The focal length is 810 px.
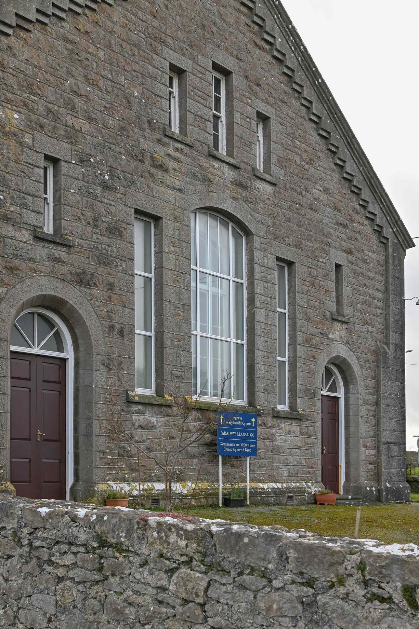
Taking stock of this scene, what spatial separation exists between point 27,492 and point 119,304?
3218mm

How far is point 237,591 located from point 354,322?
14524 millimetres

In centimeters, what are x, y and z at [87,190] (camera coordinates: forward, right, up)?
(1233, -186, 189)

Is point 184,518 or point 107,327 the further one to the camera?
point 107,327

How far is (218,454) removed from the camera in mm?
14130

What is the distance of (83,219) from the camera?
1221cm

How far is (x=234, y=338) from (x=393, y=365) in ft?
19.2

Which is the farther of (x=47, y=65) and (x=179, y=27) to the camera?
(x=179, y=27)

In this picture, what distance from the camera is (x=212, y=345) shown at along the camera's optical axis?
583 inches

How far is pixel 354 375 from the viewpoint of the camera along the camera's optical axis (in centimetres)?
1849

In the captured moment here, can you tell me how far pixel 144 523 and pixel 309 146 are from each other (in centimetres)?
1421

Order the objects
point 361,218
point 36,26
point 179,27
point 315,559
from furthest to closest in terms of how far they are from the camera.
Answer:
point 361,218, point 179,27, point 36,26, point 315,559

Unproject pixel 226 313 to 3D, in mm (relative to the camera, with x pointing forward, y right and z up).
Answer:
(15263, 317, 16)

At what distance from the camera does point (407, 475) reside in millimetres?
23746

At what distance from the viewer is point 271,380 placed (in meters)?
15.9

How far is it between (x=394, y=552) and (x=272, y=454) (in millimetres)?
11753

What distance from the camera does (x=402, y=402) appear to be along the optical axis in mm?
19877

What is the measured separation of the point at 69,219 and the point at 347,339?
27.7 feet

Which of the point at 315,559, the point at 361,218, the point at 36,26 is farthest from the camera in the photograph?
the point at 361,218

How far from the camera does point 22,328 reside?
37.8ft

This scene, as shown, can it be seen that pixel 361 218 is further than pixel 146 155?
Yes

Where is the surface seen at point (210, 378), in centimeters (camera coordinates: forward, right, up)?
(1464, 1, -116)

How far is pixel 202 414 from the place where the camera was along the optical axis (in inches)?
551
